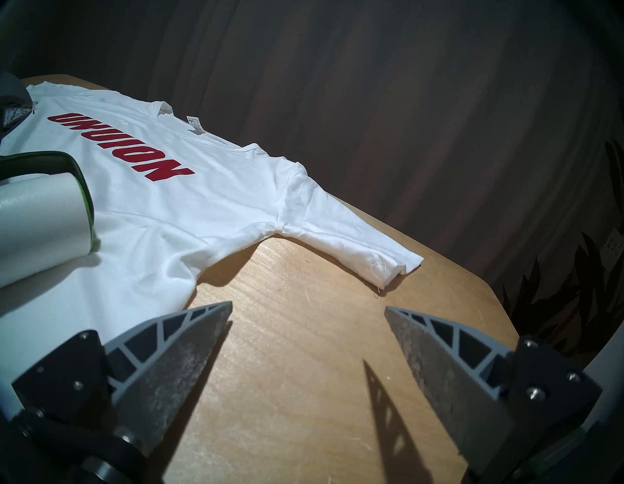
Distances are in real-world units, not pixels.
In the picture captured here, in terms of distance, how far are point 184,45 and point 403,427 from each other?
1.394 meters

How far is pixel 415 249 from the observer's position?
13.61 inches

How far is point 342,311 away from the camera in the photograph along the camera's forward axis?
0.554 ft

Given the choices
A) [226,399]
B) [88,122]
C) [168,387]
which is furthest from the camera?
[88,122]

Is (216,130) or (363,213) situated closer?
(363,213)

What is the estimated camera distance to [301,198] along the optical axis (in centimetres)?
29.8

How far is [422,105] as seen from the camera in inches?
30.78

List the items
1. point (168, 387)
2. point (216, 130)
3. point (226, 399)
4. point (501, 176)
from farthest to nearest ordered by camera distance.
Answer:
point (216, 130)
point (501, 176)
point (226, 399)
point (168, 387)

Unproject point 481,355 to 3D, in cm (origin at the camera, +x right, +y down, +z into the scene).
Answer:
(5.3, 3.6, 6.4)

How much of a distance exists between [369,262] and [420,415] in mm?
119

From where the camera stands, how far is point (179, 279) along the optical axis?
0.129m

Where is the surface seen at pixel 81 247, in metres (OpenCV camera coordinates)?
(-0.119, 0.004, 0.105)

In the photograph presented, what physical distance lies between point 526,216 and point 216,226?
1087 millimetres

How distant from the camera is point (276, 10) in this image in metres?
0.783

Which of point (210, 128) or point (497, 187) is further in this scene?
point (210, 128)

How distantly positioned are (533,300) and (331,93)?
1.128 m

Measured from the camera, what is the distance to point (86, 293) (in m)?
0.096

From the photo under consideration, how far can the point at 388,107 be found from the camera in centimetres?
82.7

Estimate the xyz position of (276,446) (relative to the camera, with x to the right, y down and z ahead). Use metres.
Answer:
(-0.013, 0.082, 0.083)

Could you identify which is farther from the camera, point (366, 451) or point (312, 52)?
point (312, 52)

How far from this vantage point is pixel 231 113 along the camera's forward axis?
3.250 feet

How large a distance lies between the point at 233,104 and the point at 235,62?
0.175 metres

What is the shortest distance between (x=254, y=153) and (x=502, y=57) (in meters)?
0.935
